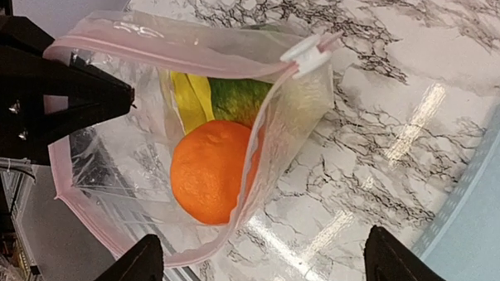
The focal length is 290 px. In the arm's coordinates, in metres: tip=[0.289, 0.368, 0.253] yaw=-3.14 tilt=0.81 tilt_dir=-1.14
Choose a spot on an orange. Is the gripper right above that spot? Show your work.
Orange: pixel (209, 157)
Where the gripper would land: (344, 199)
Gap right in the image ≈ -0.061 m
Gap up in the image ≈ 0.041 m
Image right, in the arm's axes = (cos(yaw), sin(yaw)) = (cos(-3.14), sin(-3.14)) = (-1.000, -0.002)
Image up, in the arm's axes = (-sin(yaw), cos(yaw)) = (0.002, -1.000)
Move = gap right × image right + gap up × image up = -0.061 × (-1.000, -0.002) + 0.041 × (0.002, -1.000) = (0.061, -0.041) m
New position = tip + move = (0.289, 0.368) + (0.061, -0.041) = (0.350, 0.327) m
Length of the move = √(0.061² + (-0.041)²) = 0.073 m
Lined up (within 0.02 m)? 0.073 ≥ 0.02, so no
